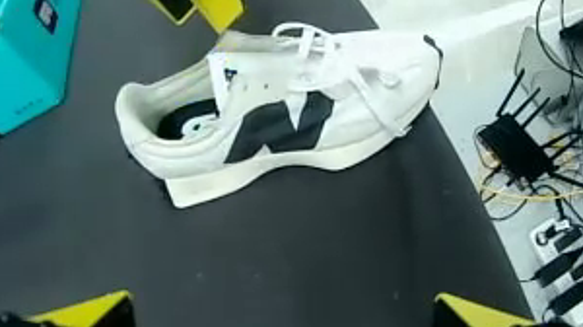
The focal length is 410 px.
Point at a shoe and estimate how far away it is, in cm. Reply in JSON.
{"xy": [288, 108], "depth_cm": 32.2}
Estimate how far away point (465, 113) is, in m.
1.06
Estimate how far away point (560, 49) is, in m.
0.82
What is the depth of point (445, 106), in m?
1.09
